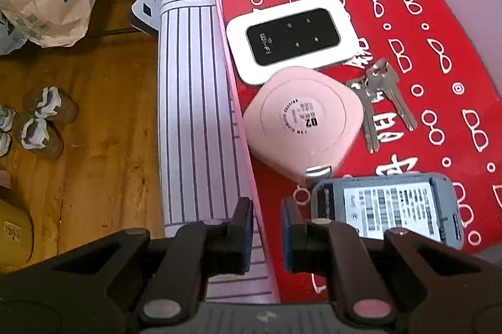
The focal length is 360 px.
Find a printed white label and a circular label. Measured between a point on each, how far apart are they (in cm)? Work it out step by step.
Printed white label: pixel (375, 210), depth ≈ 21.7 cm
Circular label: pixel (303, 113), depth ≈ 23.7 cm
Gap in the image plane ≈ 7.7 cm
Depth gap = 23.7 − 21.7 = 2.0 cm
Total distance = √(gap in the image plane² + depth gap²) = √(7.7² + 2.0²) = 8.0 cm
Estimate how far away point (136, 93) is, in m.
1.065
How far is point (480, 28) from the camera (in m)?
0.247
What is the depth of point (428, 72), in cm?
26.6
